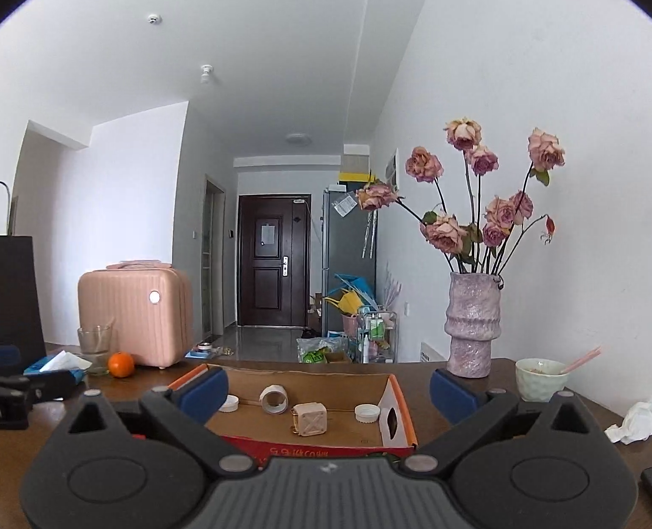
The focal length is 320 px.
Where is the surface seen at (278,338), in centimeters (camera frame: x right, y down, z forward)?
(-64.9, 100.8, 421.8)

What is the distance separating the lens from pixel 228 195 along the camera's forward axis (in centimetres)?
443.1

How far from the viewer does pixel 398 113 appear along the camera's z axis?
7.191 ft

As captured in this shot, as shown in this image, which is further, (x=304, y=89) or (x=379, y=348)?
(x=304, y=89)

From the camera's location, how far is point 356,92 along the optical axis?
2613 millimetres

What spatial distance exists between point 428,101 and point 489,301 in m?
1.363

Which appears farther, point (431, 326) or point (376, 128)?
point (376, 128)

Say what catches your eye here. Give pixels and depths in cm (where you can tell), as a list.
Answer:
- bowl [541, 378]: 43.1 cm
- crumpled tissue [634, 423]
- cube [311, 420]: 39.9 cm
- roll [274, 398]: 48.2 cm

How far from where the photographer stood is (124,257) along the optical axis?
2659 mm

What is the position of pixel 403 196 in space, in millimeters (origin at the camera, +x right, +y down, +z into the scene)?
(540, -490, 2153)

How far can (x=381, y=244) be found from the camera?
3.009 metres

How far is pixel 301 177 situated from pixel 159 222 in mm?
2683

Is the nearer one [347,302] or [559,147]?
[559,147]

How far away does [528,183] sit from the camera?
70.2cm

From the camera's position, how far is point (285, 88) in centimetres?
265.7

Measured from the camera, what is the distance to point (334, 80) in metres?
2.511

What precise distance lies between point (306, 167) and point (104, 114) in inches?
121.43

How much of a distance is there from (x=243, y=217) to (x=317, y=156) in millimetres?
1499
